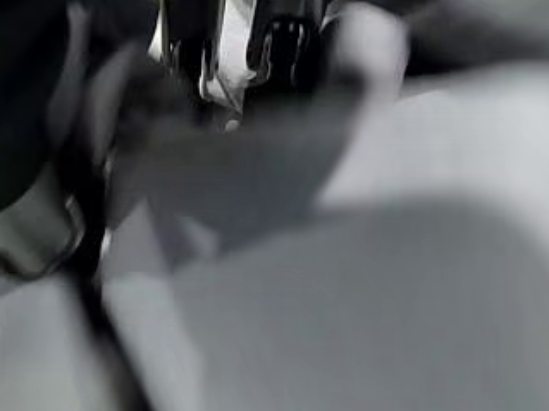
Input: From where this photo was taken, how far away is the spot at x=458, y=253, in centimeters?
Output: Around 11.7 centimeters
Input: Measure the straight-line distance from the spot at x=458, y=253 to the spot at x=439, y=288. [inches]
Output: Around 0.3 inches
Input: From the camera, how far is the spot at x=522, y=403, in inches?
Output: Around 4.3 inches
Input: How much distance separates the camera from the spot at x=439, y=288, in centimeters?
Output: Around 11.4 centimeters
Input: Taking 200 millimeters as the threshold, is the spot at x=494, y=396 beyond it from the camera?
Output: No
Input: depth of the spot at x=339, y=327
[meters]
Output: Around 0.108 meters
